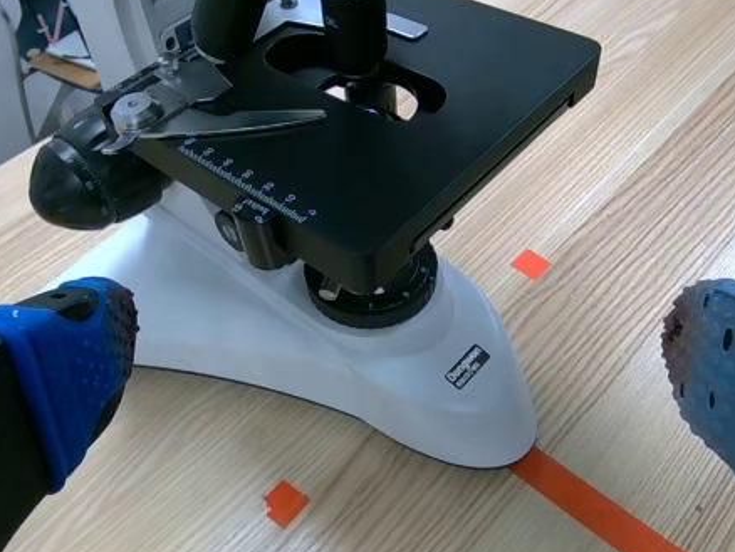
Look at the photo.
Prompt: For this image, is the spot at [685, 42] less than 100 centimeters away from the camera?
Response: yes

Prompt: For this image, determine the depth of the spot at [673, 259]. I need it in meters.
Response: 0.422 meters

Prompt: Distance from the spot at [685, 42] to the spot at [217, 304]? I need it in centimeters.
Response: 46.8 centimeters

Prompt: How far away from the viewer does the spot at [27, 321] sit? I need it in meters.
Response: 0.087 meters

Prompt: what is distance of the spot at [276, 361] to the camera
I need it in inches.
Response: 13.2 inches

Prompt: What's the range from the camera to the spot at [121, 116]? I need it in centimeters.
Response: 23.3 centimeters

